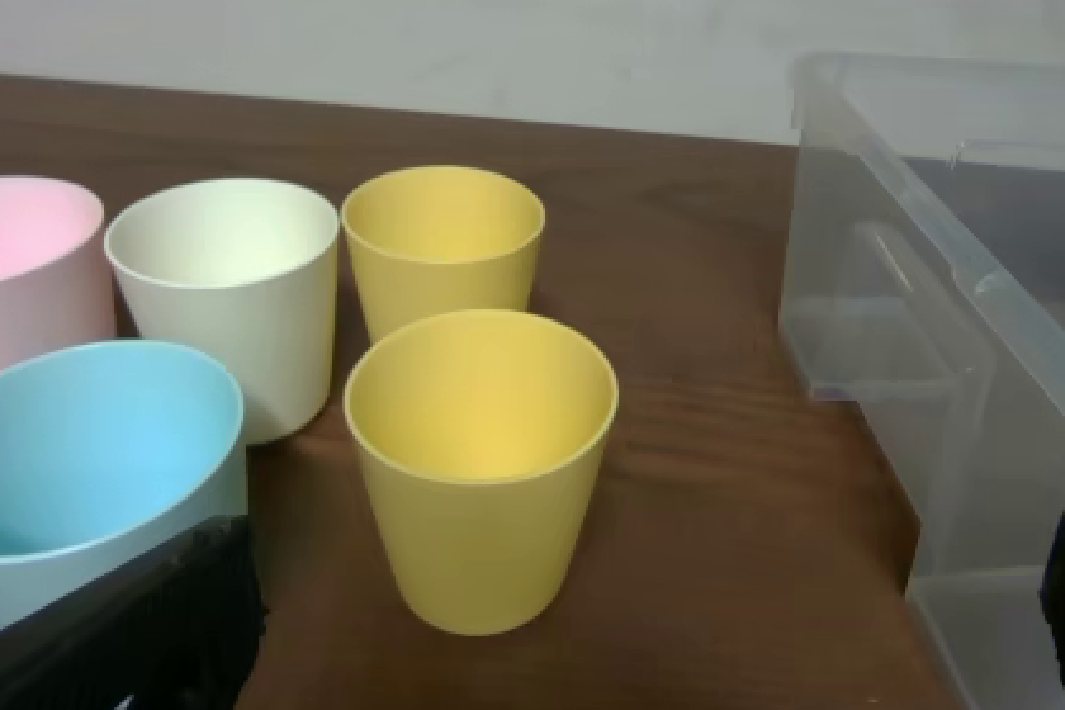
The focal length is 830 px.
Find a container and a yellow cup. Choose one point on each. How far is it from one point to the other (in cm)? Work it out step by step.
Container: at (995, 181), depth ≈ 40.9 cm
Yellow cup: at (483, 391), depth ≈ 27.2 cm
Gap in the image plane ≈ 24.4 cm
Depth gap = 40.9 − 27.2 = 13.7 cm
Straight-line distance = √(gap in the image plane² + depth gap²) = √(24.4² + 13.7²) = 28.0 cm
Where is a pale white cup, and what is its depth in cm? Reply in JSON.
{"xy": [221, 247], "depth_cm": 32.5}
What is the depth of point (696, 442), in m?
0.347
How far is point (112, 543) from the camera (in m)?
0.186
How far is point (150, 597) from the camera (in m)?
0.075
